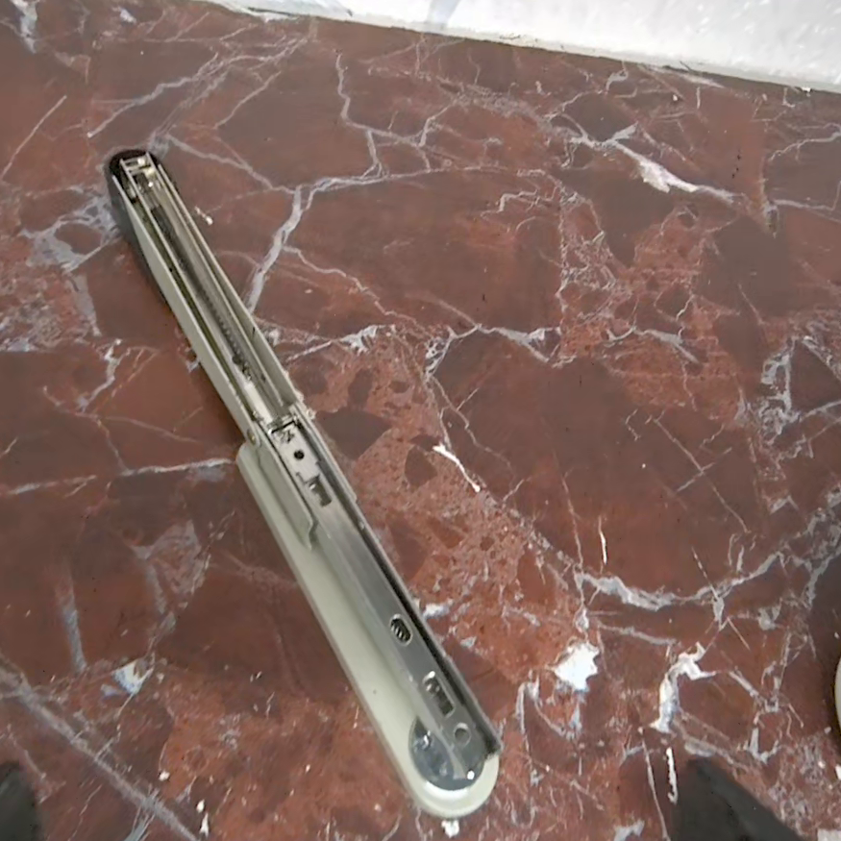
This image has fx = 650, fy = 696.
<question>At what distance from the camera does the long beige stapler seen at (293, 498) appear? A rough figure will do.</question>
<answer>~24 centimeters</answer>
